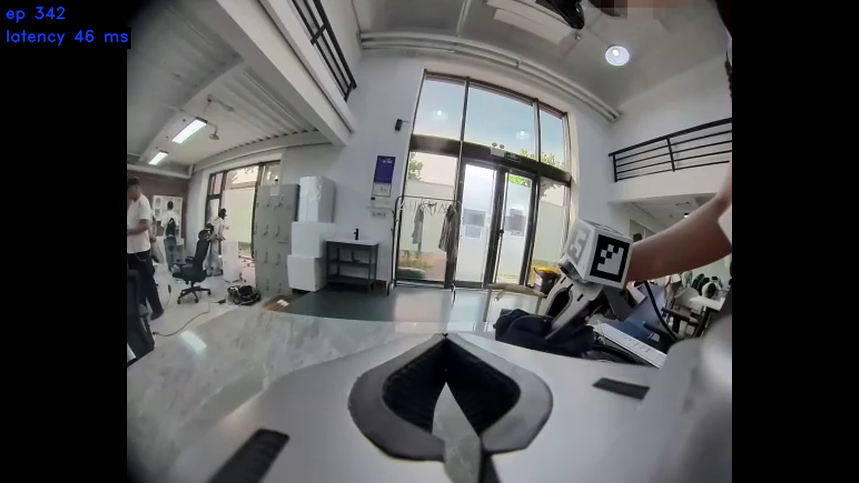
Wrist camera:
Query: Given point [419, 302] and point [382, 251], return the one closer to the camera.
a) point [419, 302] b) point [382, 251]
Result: a
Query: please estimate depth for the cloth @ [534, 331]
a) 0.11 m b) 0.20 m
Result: b
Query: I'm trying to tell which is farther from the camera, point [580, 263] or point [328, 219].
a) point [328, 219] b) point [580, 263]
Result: a
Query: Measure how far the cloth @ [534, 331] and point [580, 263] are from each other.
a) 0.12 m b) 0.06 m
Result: a
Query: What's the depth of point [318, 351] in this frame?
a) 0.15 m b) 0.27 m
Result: b
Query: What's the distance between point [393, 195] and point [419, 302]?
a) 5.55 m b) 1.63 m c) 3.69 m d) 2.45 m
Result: b
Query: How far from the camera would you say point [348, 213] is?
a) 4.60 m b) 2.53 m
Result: b
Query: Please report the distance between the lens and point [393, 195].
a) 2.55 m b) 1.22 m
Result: a
